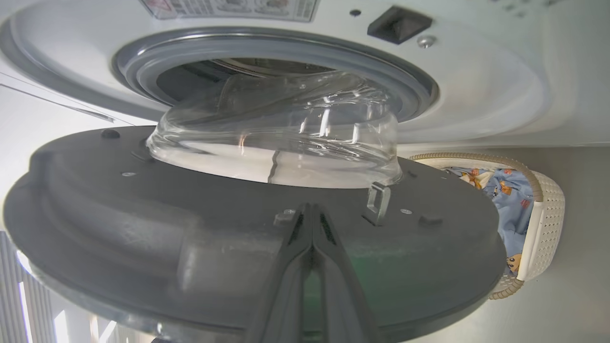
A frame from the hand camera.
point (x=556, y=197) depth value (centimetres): 33.6
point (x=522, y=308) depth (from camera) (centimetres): 42.2
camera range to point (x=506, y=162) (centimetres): 35.3
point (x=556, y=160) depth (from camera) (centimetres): 38.1
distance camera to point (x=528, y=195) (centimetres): 38.2
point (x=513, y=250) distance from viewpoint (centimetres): 36.8
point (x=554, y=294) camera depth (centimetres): 37.7
